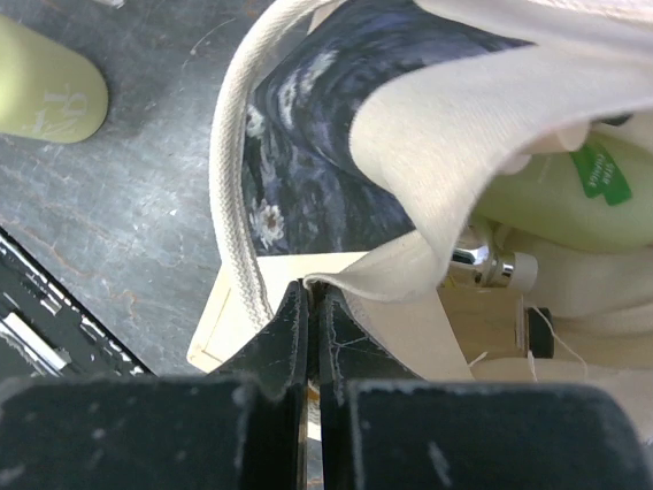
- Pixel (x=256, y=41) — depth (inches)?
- 9in.
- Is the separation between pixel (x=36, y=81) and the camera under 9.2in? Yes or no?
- No.
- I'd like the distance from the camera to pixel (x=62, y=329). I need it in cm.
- 41cm.
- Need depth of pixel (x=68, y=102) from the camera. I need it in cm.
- 33cm.
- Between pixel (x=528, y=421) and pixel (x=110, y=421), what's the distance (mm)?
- 30mm.
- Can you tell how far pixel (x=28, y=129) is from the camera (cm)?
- 32cm.
